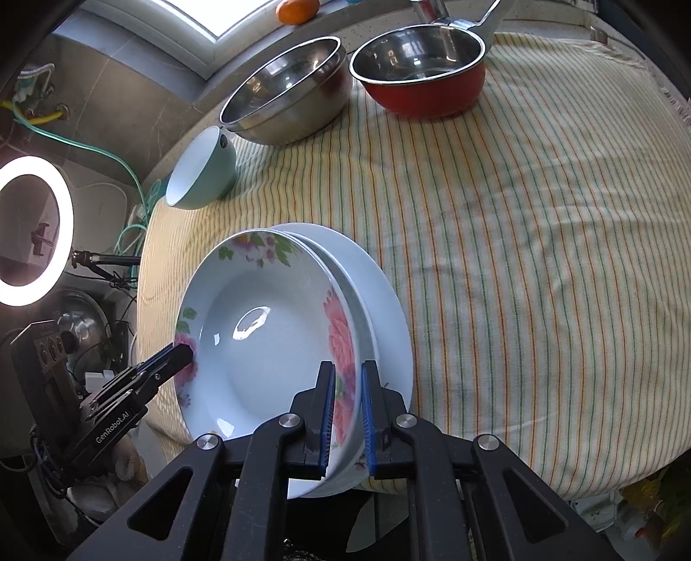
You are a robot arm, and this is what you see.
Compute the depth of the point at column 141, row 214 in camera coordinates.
18.2 in

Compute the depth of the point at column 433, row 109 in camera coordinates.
6.0 in

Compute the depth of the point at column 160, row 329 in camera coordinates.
12.7 in

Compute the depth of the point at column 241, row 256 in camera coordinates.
6.9 in

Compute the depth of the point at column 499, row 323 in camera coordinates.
5.5 in

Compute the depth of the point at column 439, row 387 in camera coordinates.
5.9 in

